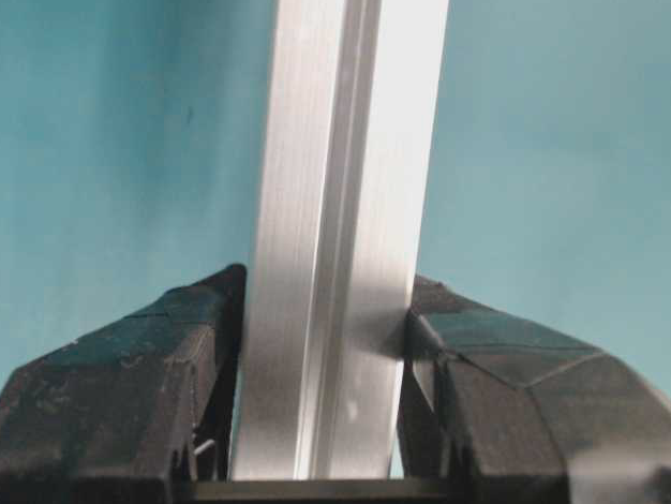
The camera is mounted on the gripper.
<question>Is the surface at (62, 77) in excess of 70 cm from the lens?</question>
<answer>no</answer>
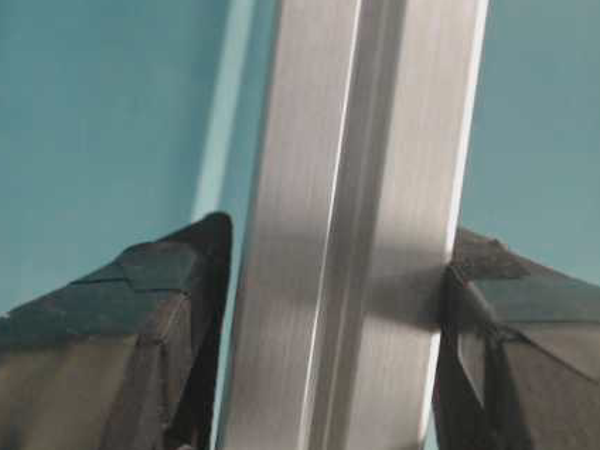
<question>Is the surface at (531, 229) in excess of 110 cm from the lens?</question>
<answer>no</answer>
